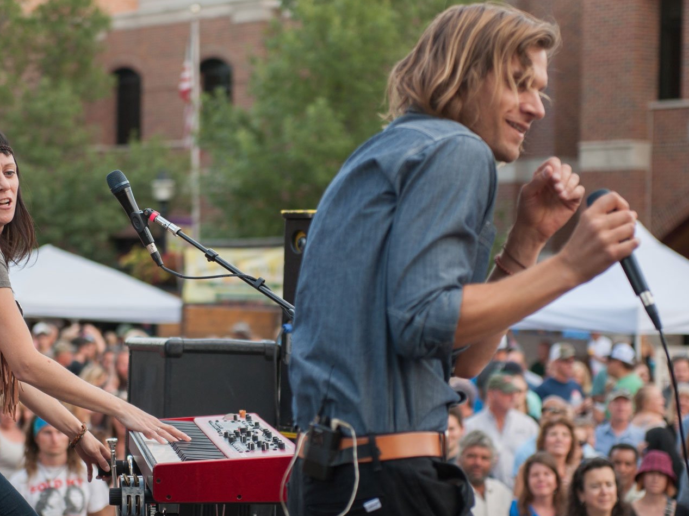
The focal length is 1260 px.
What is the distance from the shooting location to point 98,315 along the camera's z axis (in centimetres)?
1660

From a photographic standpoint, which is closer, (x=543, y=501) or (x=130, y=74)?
(x=543, y=501)

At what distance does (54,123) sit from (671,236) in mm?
16169

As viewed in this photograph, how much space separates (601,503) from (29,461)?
128 inches

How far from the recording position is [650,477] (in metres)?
7.91

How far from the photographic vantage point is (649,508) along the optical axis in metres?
7.84

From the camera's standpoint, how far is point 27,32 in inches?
1305

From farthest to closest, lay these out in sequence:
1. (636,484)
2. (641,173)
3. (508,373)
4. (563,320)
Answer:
(641,173) > (563,320) > (508,373) > (636,484)

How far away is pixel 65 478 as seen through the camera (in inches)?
289

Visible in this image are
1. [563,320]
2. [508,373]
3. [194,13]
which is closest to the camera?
[508,373]

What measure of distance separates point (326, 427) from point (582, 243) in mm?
591

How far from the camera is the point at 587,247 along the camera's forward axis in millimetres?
2341

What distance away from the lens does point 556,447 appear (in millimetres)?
8173

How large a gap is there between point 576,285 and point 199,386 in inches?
128

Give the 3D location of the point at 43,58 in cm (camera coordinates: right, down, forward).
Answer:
(-823, -546, 3415)

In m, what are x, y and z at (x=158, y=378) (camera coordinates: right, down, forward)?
(-0.78, 0.51, 5.29)

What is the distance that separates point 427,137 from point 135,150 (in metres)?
30.1

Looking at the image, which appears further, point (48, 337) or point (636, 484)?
point (48, 337)

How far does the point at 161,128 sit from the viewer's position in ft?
116

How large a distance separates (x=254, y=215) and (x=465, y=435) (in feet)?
57.5

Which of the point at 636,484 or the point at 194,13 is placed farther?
the point at 194,13

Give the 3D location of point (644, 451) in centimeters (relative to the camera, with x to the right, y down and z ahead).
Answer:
(219, 141, 936)

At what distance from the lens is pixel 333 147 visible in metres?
22.9
